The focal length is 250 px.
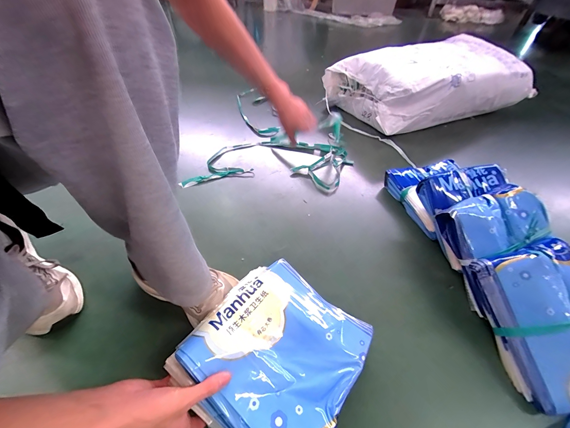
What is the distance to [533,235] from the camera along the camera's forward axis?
477 mm

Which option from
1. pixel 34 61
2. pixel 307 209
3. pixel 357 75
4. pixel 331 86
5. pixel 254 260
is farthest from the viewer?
pixel 331 86

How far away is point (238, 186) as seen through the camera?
2.366 ft

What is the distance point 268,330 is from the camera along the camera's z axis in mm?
382

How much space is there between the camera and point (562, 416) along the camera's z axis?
1.179 ft

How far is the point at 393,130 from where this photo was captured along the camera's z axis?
0.852 meters

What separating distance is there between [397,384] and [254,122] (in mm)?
1010

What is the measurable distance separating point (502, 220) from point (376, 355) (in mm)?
371

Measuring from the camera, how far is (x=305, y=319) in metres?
0.398

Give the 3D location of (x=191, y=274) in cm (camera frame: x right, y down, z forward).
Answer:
(-11.9, 7.7, 31.4)

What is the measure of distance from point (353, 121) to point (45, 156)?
96.7 centimetres

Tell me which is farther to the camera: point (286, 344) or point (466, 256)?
point (466, 256)

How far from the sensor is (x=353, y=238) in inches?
23.83

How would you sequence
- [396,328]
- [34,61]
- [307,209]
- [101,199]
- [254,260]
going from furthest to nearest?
1. [307,209]
2. [254,260]
3. [396,328]
4. [101,199]
5. [34,61]

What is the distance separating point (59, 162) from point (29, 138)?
27 mm

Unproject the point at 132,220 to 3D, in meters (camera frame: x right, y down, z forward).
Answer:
(-0.150, 0.007, 0.243)

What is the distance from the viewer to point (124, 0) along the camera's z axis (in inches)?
5.90

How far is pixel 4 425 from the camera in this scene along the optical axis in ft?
0.716

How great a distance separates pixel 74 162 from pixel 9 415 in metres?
0.238

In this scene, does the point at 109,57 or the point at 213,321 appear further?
the point at 213,321

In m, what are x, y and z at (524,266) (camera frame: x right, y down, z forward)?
(0.393, 0.086, 0.405)

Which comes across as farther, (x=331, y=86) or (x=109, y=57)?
(x=331, y=86)

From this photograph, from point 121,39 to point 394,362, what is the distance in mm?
541
